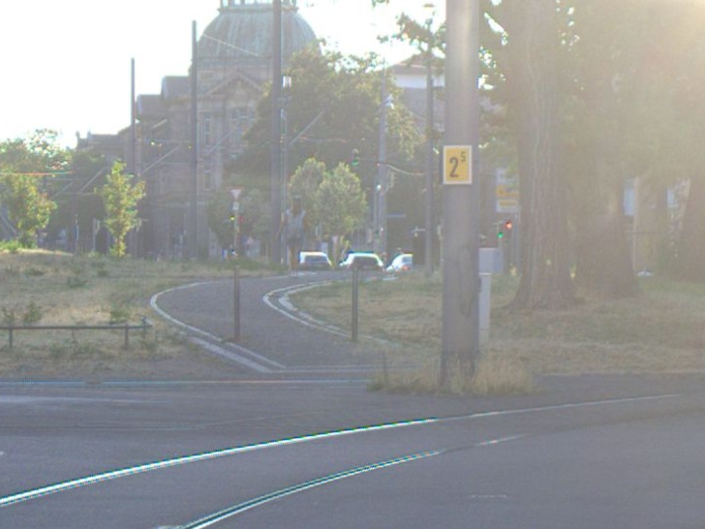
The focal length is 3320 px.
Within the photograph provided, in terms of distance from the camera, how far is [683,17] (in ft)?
181

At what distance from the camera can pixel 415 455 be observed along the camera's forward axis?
2500 centimetres

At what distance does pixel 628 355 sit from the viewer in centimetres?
4224

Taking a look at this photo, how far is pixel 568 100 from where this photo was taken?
47.4m

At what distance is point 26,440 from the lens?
83.2 ft

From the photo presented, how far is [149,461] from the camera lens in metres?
23.8

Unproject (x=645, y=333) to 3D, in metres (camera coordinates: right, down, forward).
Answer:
(3.93, 0.93, 44.96)

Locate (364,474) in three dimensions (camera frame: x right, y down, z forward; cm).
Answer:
(8, 142, 2260)

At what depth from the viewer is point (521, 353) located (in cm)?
4166

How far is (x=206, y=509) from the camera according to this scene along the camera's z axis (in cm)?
1943

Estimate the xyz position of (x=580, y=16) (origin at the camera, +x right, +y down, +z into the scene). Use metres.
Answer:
(3.22, -3.48, 47.34)

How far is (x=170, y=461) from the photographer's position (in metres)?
23.7
